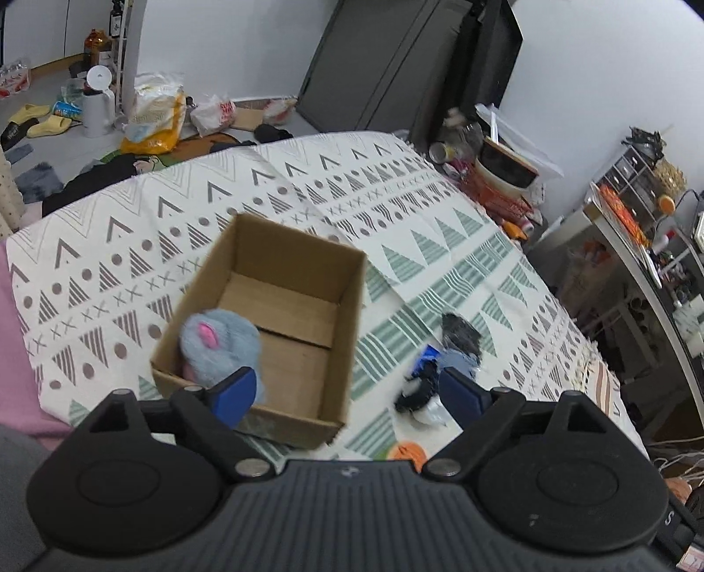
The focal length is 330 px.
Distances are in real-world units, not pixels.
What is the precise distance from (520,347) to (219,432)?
0.536 metres

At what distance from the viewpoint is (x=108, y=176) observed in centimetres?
75.2

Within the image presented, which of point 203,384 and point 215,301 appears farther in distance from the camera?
point 215,301

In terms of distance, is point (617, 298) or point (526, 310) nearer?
point (526, 310)

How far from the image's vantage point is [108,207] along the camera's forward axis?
355mm

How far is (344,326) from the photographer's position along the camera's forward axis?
336 millimetres

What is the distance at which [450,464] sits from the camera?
0.061m

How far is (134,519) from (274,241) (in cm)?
32.9

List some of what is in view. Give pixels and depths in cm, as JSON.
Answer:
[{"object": "cardboard box", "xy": [282, 326], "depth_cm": 36.4}]

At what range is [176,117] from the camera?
3.183 feet

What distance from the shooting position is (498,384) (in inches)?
17.00

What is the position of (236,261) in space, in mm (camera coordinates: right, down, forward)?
(-135, -38, 376)

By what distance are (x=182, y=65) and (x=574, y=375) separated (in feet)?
5.187

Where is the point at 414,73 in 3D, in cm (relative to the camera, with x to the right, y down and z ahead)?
(26.5, -88.4, 108.6)

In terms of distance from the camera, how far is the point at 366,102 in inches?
51.21

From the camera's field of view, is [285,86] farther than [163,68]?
Yes

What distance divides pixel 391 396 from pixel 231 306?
0.210 m

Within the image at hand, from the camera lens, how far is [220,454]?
0.208 ft
